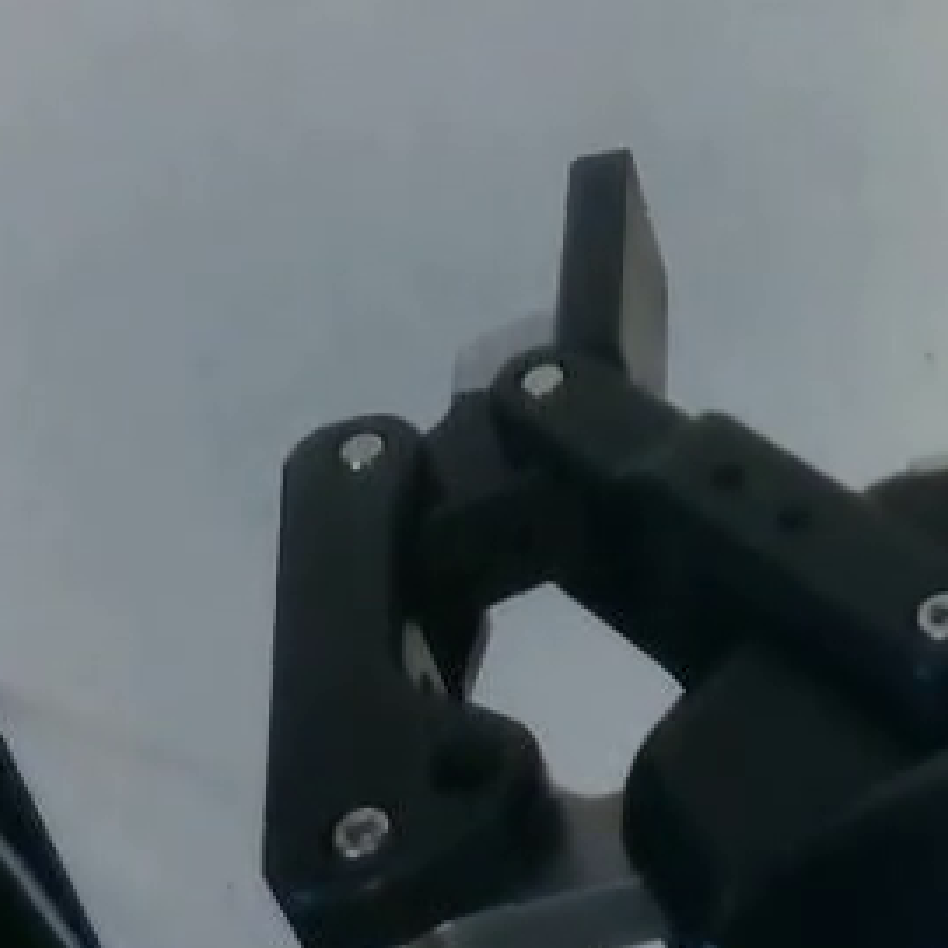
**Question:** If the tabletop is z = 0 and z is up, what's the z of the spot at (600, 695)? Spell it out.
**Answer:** zero centimetres

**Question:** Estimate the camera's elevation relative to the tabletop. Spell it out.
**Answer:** thirty-eight centimetres

